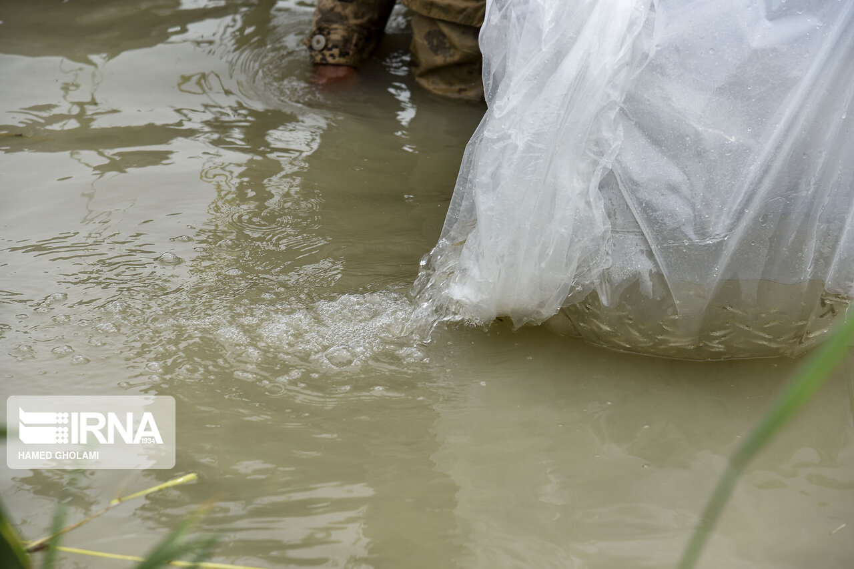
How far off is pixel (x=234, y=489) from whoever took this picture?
3.7 feet

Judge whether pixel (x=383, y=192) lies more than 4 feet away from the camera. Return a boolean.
true

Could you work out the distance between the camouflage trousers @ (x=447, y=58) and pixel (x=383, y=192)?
1.4 feet

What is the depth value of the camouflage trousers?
6.5 feet

